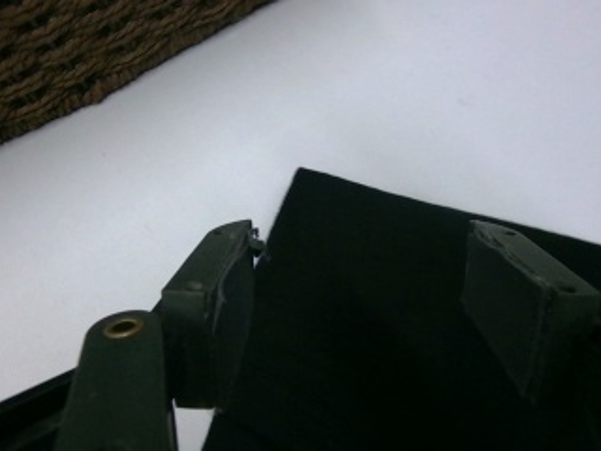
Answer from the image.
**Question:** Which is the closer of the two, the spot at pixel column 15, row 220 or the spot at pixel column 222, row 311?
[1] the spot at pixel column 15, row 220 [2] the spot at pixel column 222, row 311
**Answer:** [2] the spot at pixel column 222, row 311

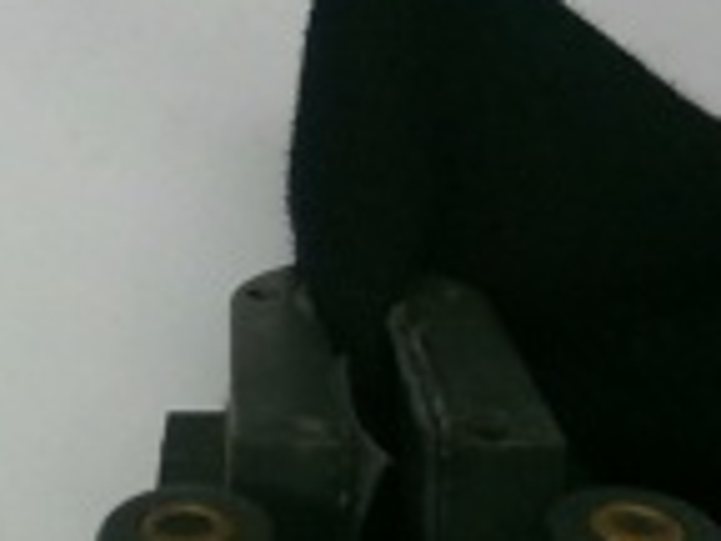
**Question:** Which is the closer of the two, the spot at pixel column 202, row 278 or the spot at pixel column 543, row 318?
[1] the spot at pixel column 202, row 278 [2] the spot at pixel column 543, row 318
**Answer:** [2] the spot at pixel column 543, row 318

